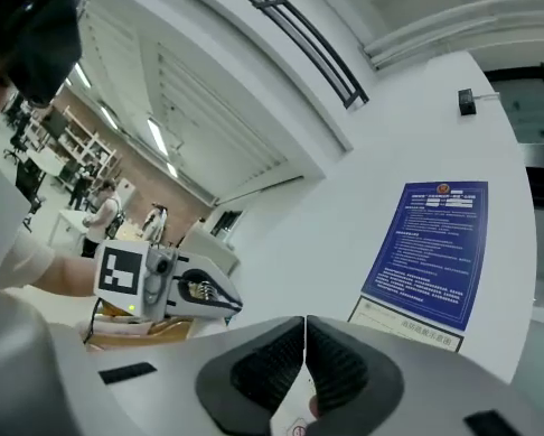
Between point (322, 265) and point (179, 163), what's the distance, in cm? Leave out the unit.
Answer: 553
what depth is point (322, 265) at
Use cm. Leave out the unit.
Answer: 64
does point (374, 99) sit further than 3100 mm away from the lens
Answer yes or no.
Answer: No
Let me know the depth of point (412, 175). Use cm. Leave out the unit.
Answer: 53
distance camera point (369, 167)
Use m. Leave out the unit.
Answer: 0.80
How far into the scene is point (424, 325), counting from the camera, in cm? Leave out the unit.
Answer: 24
